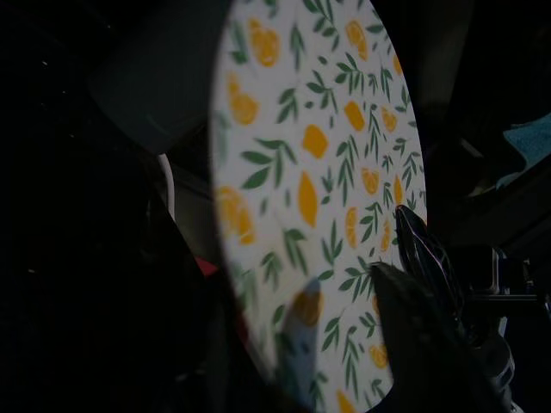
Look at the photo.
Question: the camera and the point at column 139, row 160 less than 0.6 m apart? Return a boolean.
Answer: true

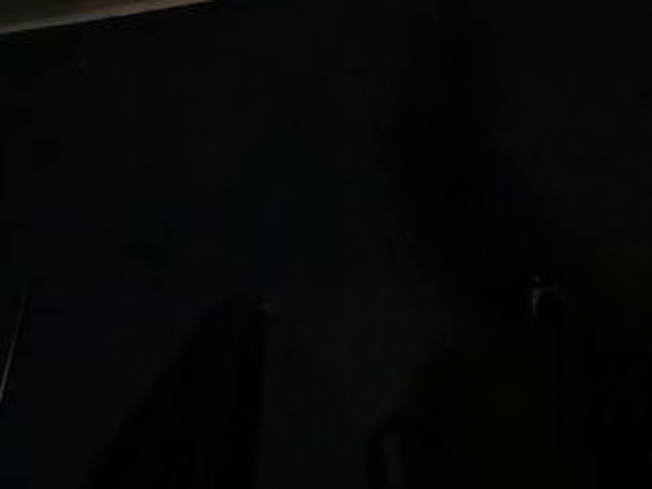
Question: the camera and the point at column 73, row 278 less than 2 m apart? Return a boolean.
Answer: true

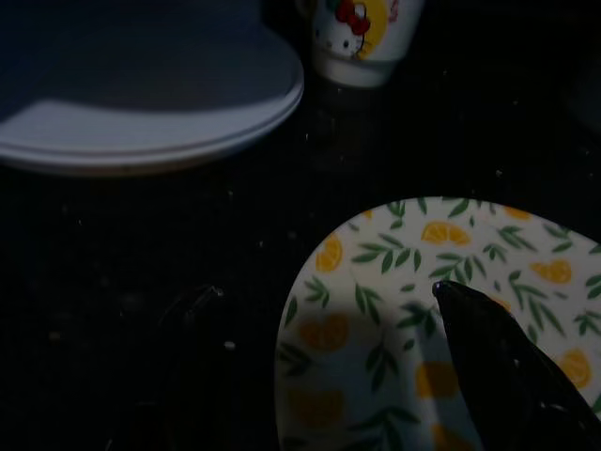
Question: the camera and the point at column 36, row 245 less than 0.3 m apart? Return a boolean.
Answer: true

